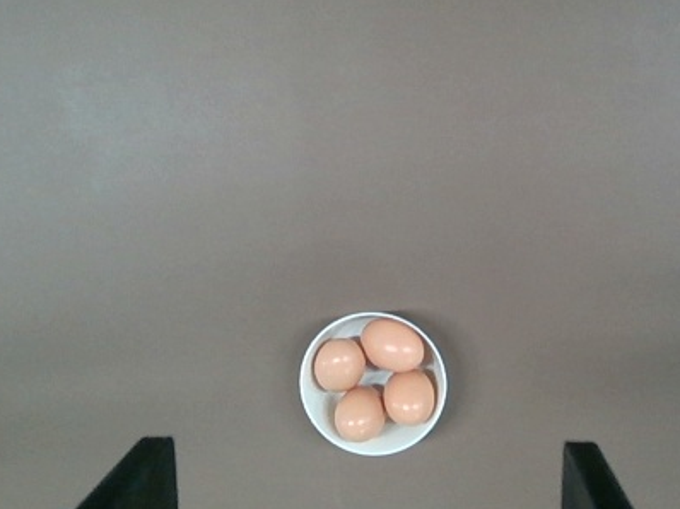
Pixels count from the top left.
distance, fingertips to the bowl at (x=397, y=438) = 15 inches.
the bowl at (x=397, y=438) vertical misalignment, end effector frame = Down 6 inches.
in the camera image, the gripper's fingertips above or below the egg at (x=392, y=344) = Below.
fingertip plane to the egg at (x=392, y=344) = 14 inches.
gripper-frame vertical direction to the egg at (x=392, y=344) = Down.
